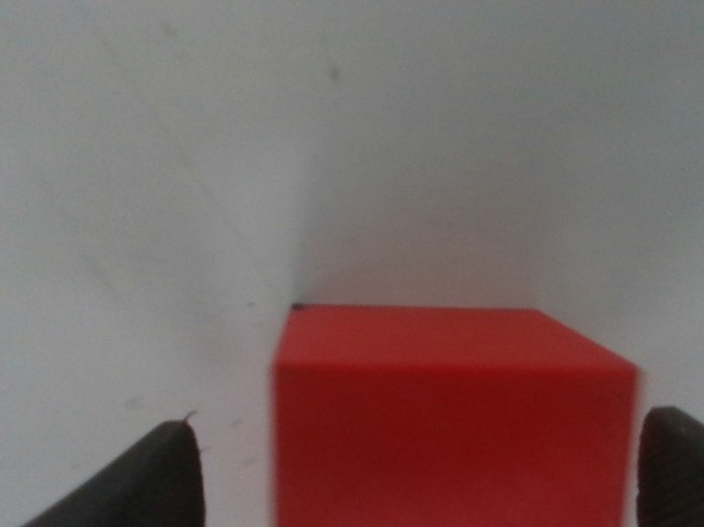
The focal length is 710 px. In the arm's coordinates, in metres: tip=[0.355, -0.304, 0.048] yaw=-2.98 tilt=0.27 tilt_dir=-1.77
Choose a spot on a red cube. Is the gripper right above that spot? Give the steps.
Red cube: pixel (453, 436)
Where the gripper would land: (425, 460)
Offset right in the image ≈ 0.004 m
Offset up in the image ≈ 0.006 m
Image right, in the arm's axes = (cos(yaw), sin(yaw)) = (cos(-2.98), sin(-2.98)) = (-0.987, -0.161)
Image up, in the arm's axes = (-sin(yaw), cos(yaw)) = (0.161, -0.987)
Move = offset right × image right + offset up × image up = 0.004 × (-0.987, -0.161) + 0.006 × (0.161, -0.987) = (-0.003, -0.007) m
New position = tip + move = (0.355, -0.304) + (-0.003, -0.007) = (0.352, -0.311) m
Distance to move = √((-0.003)² + (-0.007)²) = 0.008 m
Lined up (within 0.02 m)? 0.008 < 0.02, so yes
